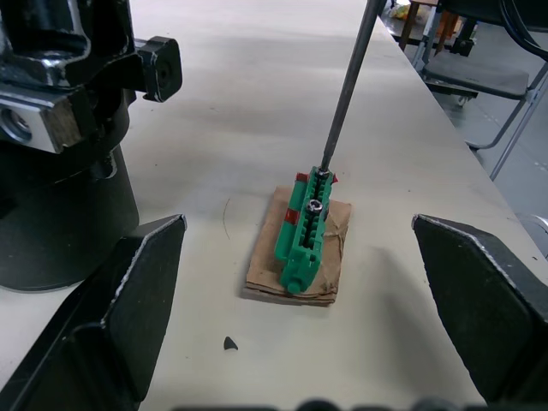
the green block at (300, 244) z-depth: 9.1 cm
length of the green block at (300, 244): 3.8 cm
